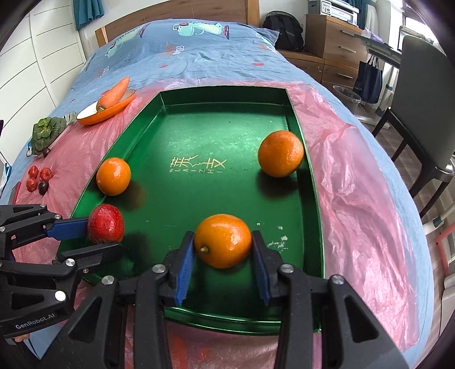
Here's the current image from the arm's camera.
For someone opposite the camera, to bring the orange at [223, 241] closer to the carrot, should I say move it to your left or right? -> right
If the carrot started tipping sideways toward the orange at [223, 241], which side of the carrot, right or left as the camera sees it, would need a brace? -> right
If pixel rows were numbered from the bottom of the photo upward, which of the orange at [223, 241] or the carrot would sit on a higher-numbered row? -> the carrot
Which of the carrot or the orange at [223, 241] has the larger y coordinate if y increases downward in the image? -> the orange
